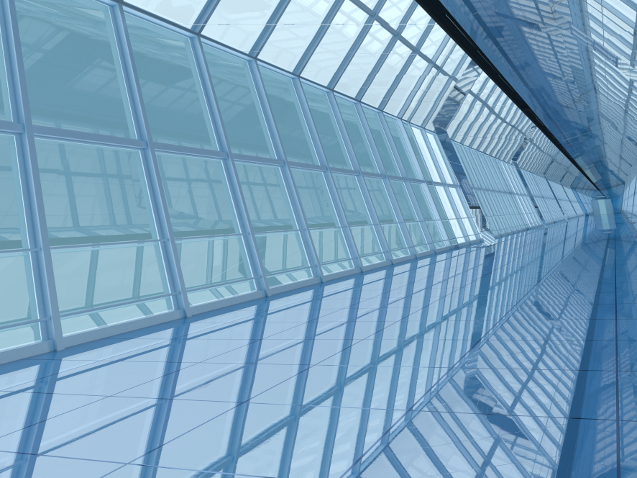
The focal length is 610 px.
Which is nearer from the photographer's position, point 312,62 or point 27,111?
point 27,111

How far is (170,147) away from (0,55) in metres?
50.3

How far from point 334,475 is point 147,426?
133 centimetres

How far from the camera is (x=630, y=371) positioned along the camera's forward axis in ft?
13.2

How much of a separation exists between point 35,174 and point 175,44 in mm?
41817

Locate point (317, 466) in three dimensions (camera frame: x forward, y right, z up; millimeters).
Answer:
(2951, 0, -889)

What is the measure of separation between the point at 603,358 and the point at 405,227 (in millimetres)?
13120

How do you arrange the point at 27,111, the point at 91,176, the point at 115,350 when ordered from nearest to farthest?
the point at 115,350, the point at 27,111, the point at 91,176

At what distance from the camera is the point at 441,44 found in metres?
9.28

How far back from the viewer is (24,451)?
349 cm

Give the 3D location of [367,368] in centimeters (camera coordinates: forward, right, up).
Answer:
(466, 34, -84)

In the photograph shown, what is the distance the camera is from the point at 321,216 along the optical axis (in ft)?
115

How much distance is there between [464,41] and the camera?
30.9 feet

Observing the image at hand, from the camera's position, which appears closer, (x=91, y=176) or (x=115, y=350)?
(x=115, y=350)

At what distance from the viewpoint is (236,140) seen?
40.5 meters

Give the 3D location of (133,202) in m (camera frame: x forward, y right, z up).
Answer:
(45.77, -13.36, 2.64)

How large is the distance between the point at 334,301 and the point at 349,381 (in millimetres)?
4371

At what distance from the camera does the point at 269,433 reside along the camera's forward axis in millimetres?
3434

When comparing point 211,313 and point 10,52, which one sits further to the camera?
point 211,313

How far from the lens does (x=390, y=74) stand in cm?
1255

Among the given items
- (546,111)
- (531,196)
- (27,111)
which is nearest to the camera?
(27,111)

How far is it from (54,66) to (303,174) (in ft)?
88.4

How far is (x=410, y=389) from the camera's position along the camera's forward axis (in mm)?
4034
